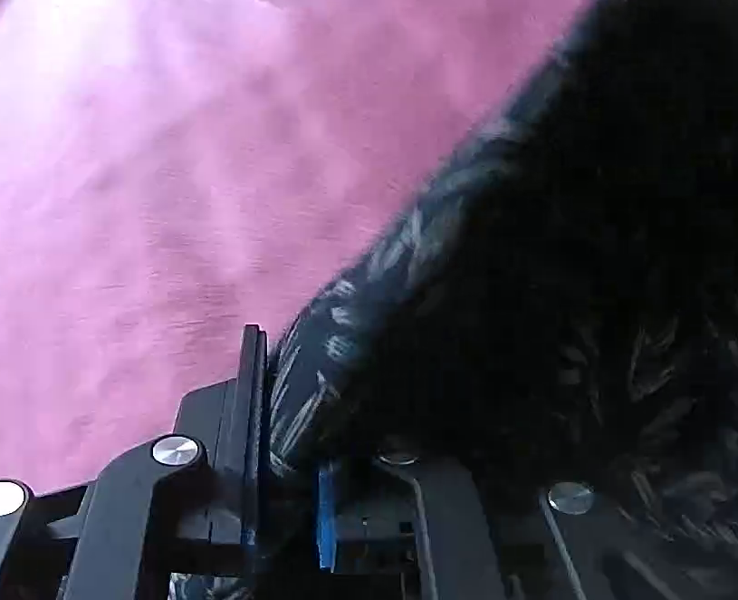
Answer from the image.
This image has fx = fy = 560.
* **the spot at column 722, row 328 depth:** 12.1 cm
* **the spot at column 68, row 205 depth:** 29.8 cm
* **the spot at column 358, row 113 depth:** 19.9 cm
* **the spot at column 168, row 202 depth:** 24.6 cm
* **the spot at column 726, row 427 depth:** 11.5 cm
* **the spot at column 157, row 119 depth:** 26.7 cm
